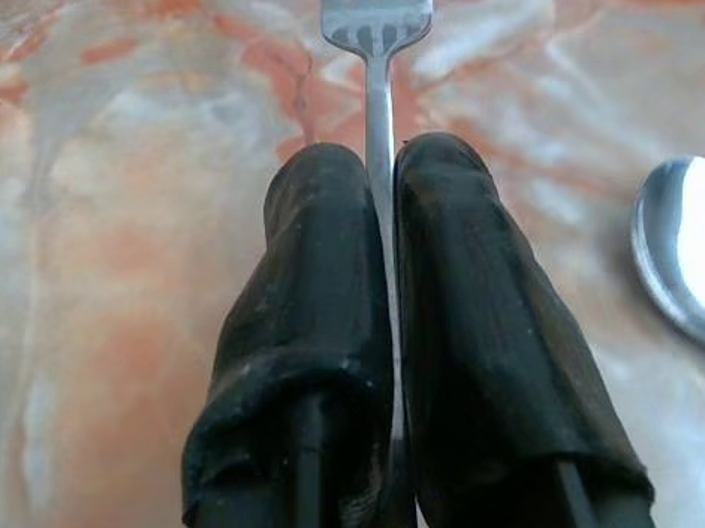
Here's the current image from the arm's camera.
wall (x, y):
Not visible
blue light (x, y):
Can't see any blue light
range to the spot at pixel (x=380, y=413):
6.8 centimeters
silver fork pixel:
(x=377, y=0)
